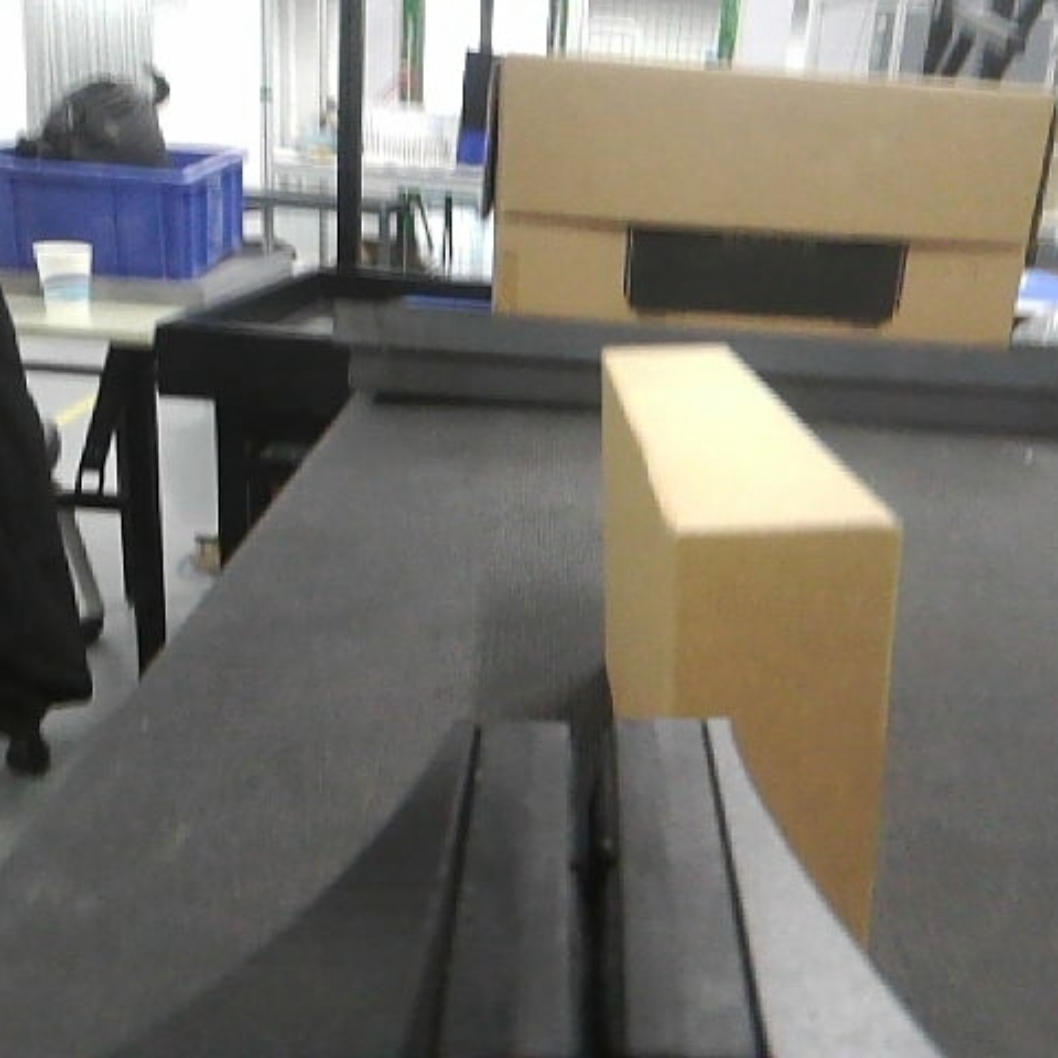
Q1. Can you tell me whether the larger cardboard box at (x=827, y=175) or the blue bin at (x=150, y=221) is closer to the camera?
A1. the larger cardboard box

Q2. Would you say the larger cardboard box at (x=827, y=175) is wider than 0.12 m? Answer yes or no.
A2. yes

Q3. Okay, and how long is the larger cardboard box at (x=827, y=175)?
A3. 0.47 m

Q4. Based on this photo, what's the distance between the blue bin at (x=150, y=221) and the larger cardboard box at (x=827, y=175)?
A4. 1.01 m

